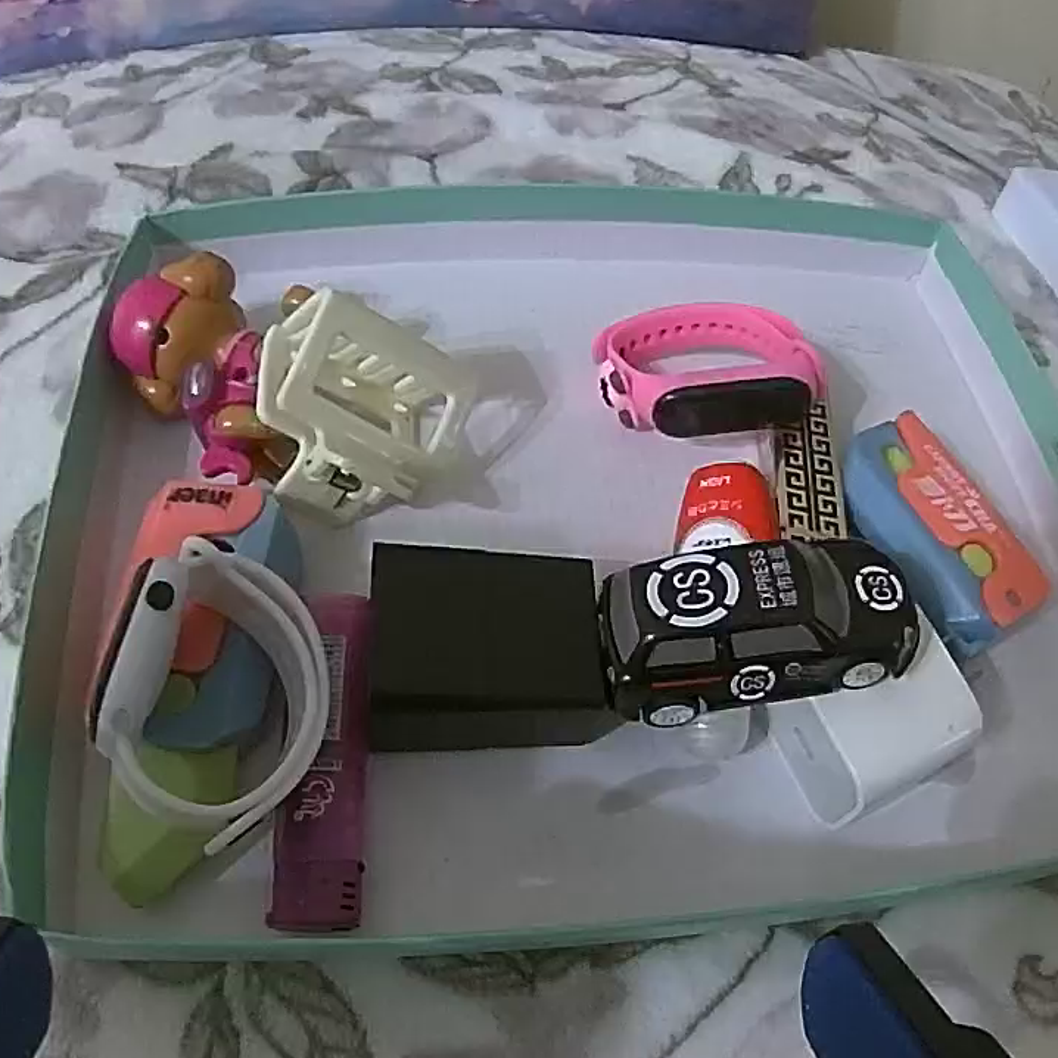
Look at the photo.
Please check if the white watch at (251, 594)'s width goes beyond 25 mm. Yes.
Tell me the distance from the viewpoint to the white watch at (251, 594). I'd say 19.1 cm.
